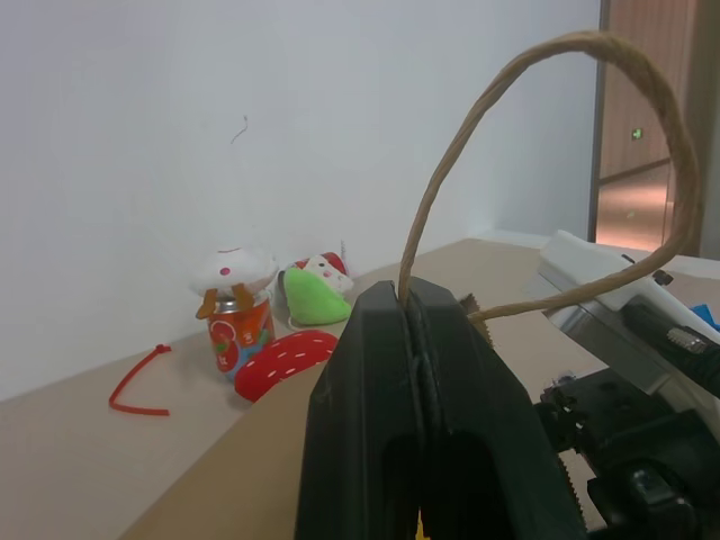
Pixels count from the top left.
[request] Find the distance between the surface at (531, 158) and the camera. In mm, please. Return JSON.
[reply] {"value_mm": 895}
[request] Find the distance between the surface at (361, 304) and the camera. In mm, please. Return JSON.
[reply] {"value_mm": 82}
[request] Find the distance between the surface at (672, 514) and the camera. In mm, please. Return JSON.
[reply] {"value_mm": 132}
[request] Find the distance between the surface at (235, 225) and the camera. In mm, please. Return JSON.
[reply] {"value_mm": 558}
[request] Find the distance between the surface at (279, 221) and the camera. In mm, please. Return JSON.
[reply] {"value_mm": 595}
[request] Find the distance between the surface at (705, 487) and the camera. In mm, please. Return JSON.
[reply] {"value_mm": 133}
